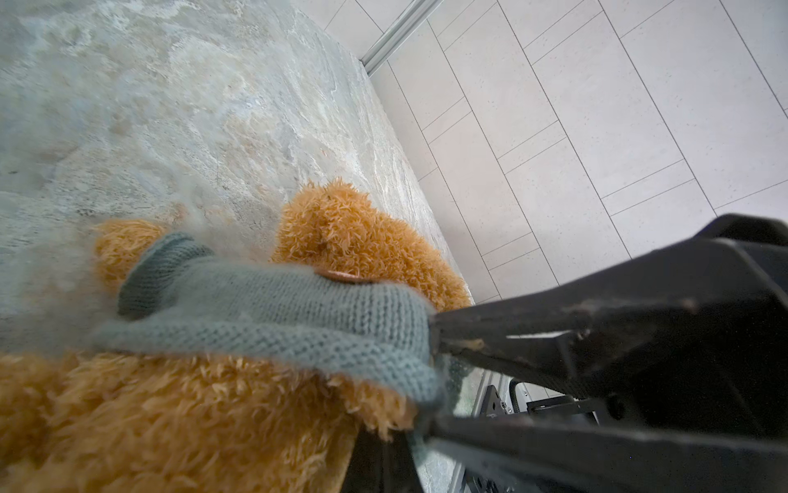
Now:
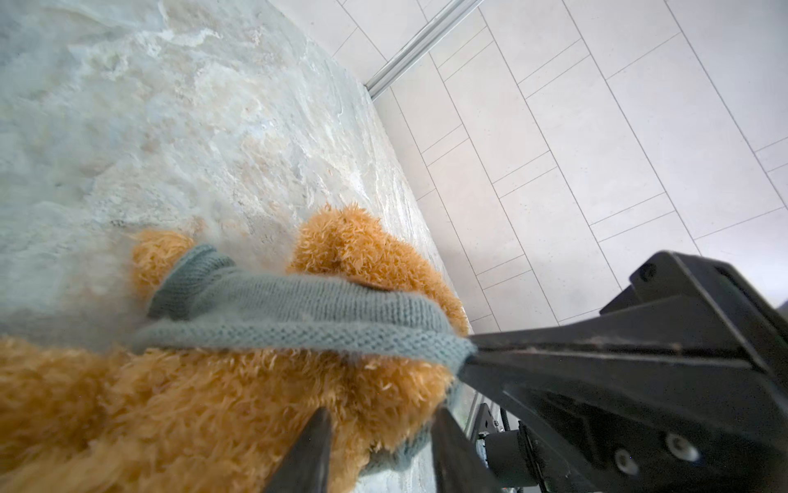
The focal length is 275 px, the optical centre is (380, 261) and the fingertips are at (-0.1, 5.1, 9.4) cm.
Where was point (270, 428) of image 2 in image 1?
[235, 433]
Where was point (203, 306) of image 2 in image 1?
[171, 300]
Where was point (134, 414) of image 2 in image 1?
[78, 426]
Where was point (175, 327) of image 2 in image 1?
[112, 329]
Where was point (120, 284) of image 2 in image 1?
[90, 279]
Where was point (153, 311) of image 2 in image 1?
[123, 308]
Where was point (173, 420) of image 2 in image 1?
[121, 430]
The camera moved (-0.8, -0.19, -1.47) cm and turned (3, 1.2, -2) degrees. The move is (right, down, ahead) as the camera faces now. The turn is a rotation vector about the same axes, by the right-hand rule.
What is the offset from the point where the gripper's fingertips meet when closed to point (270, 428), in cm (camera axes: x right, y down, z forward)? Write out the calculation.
In image 1: (235, 433)
Lens distortion: small
Without the rotation = (235, 433) rotated by (-3, -1.2, 2) degrees = (216, 450)
Disparity in x = 216 − 270 = -54 px
Pixels from centre = 216 − 380 = -164 px
Depth = (focal length × move right − pixels from centre × move ahead) ÷ disparity = (275 × (-0.8) − (-164) × (-1.47)) ÷ (-54) = (-220 − 241.08) ÷ (-54) = -461.08 ÷ (-54) = 8.5 cm
Right of the camera ≈ -3.4 cm
Down from the camera ≈ 4.8 cm
From the fingertips = (right, down, depth) − fingertips = (-3.4, 4.8, 8.5) − (-0.1, 5.1, 9.4) = (-3.3, -0.3, -0.9) cm
Between the fingers? maybe
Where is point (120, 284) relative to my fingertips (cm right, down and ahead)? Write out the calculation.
In image 1: (90, 279)
Lens distortion: small
Without the rotation = (90, 279) rotated by (-3, -1.2, 2) degrees = (76, 284)
Disparity in x = 76 − 120 = -44 px
Pixels from centre = 76 − 380 = -304 px
Depth = (focal length × move right − pixels from centre × move ahead) ÷ disparity = (275 × (-0.8) − (-304) × (-1.47)) ÷ (-44) = (-220 − 446.88) ÷ (-44) = -666.88 ÷ (-44) = 15.2 cm
Right of the camera ≈ -14.4 cm
Down from the camera ≈ 1.1 cm
From the fingertips = (right, down, depth) − fingertips = (-14.4, 1.1, 15.2) − (-0.1, 5.1, 9.4) = (-14.3, -4.0, 5.8) cm
Between the fingers? no
